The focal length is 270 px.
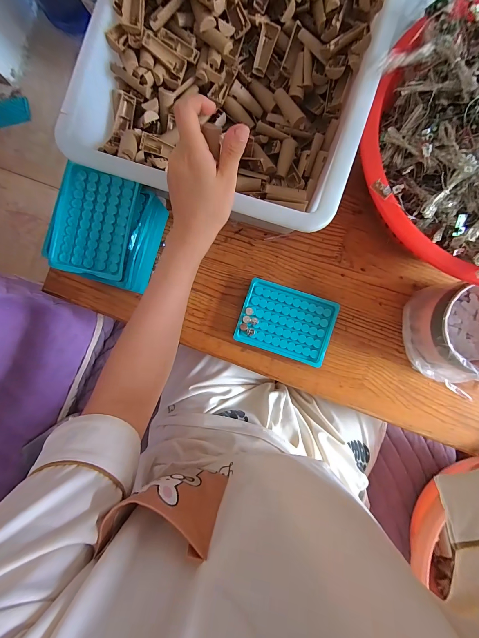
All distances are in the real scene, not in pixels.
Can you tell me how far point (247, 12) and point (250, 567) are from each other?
0.572 meters

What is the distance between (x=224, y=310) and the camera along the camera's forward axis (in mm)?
414

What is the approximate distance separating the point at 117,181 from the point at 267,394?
36.1 centimetres

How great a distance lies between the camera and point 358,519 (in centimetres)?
24.1

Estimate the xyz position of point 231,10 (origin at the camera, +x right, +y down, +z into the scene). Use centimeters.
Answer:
(-1.0, -36.8, 32.3)

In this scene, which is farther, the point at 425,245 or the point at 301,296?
the point at 301,296

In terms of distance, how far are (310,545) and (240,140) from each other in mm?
349

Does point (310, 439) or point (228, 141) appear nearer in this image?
point (228, 141)

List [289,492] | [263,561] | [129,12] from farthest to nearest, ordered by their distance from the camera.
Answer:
[129,12], [289,492], [263,561]

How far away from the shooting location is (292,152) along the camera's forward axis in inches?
13.85

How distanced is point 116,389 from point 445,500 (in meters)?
0.322

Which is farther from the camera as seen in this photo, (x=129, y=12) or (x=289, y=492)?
(x=129, y=12)

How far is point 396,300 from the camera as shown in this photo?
40.2 cm

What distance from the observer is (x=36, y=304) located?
389 mm

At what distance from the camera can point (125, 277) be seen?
1.151 feet

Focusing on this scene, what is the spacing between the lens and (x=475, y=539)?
20.5 cm

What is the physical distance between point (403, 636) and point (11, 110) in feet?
5.398

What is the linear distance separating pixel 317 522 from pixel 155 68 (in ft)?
1.713

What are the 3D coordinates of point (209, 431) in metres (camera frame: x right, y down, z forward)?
(-0.042, 0.156, 0.377)

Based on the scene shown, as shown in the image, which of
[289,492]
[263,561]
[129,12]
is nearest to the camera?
[263,561]

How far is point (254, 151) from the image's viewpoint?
13.92 inches

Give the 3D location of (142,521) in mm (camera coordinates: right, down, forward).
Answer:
(-81, 169, 226)

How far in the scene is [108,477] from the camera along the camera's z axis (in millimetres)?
230
